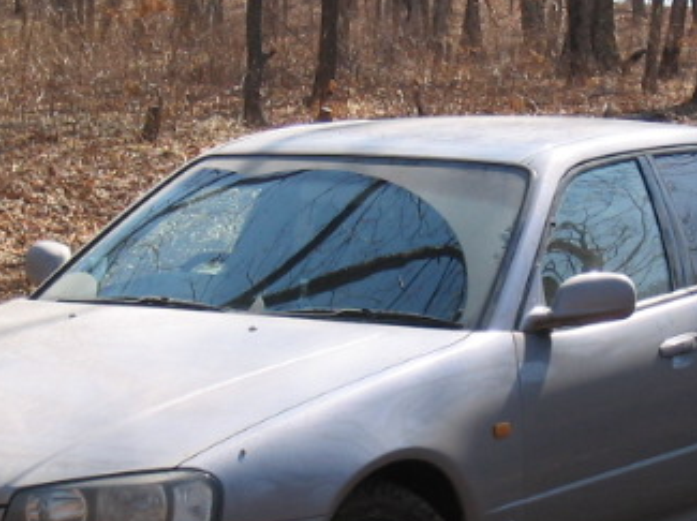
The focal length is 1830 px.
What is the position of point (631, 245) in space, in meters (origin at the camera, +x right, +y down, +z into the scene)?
(0.84, -0.04, 5.49)

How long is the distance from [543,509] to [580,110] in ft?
59.5

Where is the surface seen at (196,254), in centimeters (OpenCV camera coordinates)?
(-45, -2, 535)

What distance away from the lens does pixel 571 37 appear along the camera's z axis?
2758cm

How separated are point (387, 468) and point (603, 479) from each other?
869mm

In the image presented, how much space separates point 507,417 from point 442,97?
16.0m

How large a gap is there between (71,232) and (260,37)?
7449 millimetres

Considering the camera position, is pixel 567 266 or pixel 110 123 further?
pixel 110 123

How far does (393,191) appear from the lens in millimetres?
5294

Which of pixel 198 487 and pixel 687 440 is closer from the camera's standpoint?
pixel 198 487

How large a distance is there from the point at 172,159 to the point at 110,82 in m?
4.20

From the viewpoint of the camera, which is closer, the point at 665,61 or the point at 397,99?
the point at 397,99

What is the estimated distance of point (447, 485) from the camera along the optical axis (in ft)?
15.0

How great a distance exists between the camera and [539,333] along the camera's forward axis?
4.90 meters

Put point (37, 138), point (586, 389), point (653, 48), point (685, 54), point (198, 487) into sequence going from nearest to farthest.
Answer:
1. point (198, 487)
2. point (586, 389)
3. point (37, 138)
4. point (653, 48)
5. point (685, 54)

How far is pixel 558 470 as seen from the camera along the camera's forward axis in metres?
4.84

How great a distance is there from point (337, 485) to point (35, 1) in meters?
30.7

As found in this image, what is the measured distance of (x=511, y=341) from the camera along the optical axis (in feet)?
15.8

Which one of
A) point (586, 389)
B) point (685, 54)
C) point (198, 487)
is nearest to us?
point (198, 487)

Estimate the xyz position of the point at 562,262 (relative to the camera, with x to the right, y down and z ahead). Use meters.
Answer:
(0.60, 0.01, 5.18)

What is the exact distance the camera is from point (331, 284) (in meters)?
5.04

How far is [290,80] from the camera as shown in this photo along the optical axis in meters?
25.6

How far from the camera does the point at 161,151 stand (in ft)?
54.7
